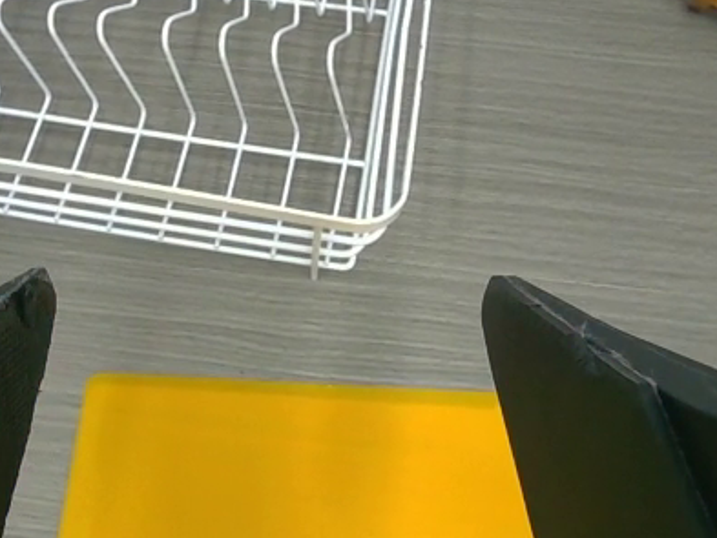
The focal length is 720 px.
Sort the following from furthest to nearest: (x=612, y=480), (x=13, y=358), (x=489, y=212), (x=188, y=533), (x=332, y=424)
(x=489, y=212) > (x=332, y=424) > (x=188, y=533) > (x=13, y=358) > (x=612, y=480)

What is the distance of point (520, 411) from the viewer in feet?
0.446

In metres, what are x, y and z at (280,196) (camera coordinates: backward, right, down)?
(-0.412, -0.046, -0.043)

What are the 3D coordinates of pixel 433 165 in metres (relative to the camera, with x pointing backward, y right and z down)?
(-0.428, 0.044, -0.062)

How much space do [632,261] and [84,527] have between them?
0.319 metres

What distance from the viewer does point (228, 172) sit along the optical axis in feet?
1.361

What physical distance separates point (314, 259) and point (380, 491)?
4.58 inches

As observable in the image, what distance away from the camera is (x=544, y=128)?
0.444 meters

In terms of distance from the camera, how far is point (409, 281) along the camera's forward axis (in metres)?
0.401

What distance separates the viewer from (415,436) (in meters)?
0.368

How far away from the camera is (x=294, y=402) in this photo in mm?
370

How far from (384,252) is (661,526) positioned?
31.8 centimetres

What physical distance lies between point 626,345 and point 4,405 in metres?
0.101

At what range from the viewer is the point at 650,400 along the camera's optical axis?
0.300 ft

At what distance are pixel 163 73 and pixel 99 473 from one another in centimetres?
24.0

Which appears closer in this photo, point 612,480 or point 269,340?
point 612,480

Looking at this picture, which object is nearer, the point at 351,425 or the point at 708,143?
the point at 351,425

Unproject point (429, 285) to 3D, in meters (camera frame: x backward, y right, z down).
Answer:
(-0.401, 0.038, 0.008)

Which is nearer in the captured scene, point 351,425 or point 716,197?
point 351,425

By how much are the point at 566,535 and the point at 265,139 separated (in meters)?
0.342

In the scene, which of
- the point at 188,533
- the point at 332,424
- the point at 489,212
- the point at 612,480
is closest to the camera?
the point at 612,480

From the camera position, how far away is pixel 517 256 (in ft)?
1.351

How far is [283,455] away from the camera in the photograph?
358mm
